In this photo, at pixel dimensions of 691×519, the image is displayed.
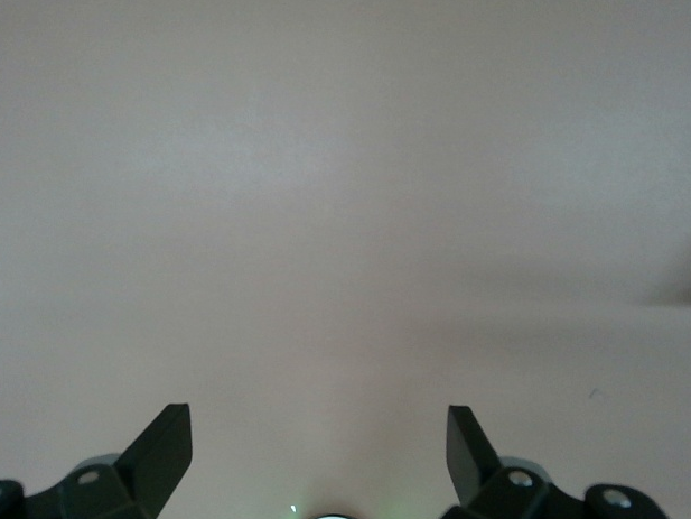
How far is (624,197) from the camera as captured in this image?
2.012 ft

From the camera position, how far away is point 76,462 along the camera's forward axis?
0.750 m

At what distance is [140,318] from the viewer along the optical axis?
2.309ft

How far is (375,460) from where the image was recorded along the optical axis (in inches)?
27.52

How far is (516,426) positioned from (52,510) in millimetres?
691

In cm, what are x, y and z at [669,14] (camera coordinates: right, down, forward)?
(42.8, -32.5, 57.7)

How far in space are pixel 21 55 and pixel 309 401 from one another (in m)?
0.695

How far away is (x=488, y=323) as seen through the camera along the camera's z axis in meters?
0.654

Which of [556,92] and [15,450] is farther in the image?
[15,450]

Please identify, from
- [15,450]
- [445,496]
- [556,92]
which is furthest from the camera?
[15,450]

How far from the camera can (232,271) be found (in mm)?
680

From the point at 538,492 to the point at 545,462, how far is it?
0.683 meters

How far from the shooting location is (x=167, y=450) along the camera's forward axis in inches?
5.15

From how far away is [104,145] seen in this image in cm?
67.1

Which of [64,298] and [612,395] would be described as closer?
[612,395]

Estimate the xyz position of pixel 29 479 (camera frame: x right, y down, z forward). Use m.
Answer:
(-0.563, 0.392, 0.762)

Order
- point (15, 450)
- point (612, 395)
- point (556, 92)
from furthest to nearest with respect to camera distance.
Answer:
point (15, 450) → point (612, 395) → point (556, 92)

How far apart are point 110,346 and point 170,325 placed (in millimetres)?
115

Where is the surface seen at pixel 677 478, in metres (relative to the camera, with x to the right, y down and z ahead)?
(0.511, 0.337, 0.658)

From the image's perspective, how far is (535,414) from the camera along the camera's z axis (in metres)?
0.665

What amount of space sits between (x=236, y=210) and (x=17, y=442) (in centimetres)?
57.9

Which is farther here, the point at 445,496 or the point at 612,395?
the point at 445,496

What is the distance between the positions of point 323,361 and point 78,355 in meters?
0.415
